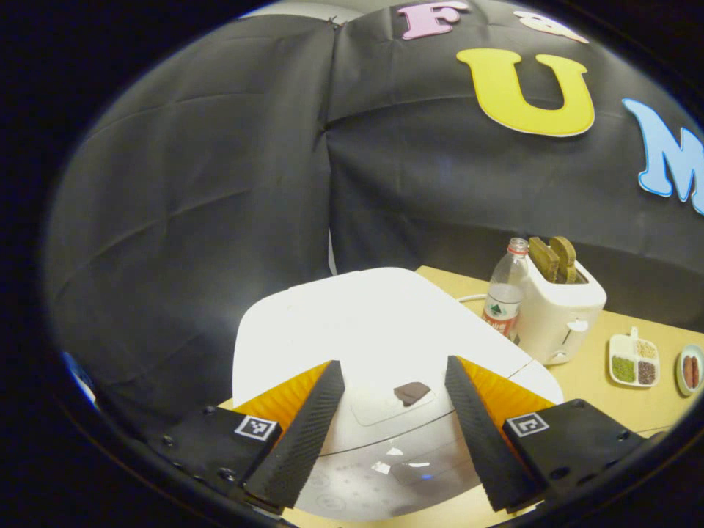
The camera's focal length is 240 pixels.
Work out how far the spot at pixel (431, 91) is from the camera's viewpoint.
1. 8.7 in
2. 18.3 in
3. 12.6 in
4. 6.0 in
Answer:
3.
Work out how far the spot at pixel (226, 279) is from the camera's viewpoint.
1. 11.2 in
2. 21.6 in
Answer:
2.
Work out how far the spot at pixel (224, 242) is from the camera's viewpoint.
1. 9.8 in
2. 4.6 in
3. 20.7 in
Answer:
3.
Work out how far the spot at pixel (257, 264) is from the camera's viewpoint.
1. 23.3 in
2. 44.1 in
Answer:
1.
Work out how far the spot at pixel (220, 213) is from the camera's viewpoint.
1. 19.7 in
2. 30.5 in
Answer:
1.
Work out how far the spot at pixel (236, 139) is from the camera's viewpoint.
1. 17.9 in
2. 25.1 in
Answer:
1.
